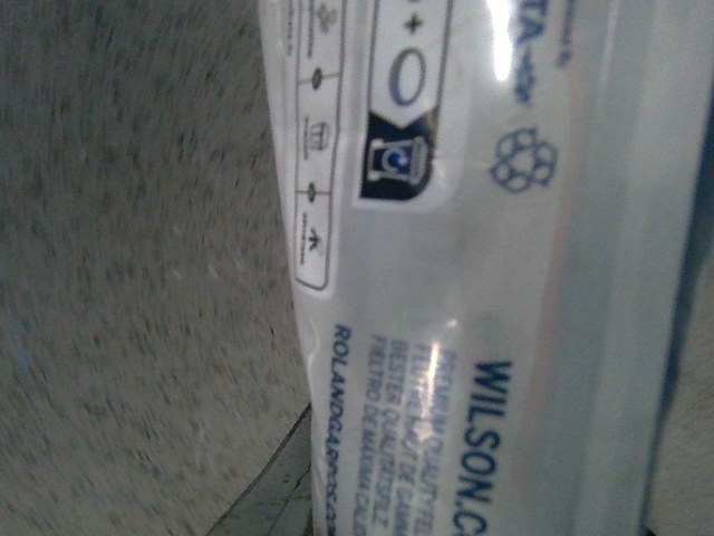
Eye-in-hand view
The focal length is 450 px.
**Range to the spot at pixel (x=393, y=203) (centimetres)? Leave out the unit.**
5.4

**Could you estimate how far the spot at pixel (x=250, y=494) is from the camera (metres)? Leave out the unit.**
0.064

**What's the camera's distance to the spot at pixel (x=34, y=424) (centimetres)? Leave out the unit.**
15.0

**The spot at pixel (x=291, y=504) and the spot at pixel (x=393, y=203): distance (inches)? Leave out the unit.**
1.7

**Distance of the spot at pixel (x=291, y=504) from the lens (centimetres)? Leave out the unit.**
6.2

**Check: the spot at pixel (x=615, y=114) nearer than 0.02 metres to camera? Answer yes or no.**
No.

